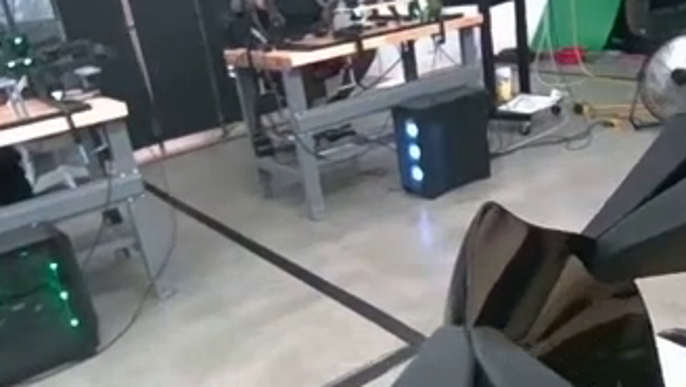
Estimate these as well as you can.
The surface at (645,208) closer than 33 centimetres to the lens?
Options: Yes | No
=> Yes
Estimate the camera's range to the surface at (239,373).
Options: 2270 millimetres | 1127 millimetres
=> 2270 millimetres
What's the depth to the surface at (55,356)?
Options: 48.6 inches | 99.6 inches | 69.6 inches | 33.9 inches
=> 99.6 inches
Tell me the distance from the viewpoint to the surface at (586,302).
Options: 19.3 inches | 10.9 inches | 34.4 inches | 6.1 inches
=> 6.1 inches
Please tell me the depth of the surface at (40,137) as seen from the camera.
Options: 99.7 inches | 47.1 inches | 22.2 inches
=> 99.7 inches
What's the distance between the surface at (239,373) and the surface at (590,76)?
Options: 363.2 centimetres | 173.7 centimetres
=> 363.2 centimetres
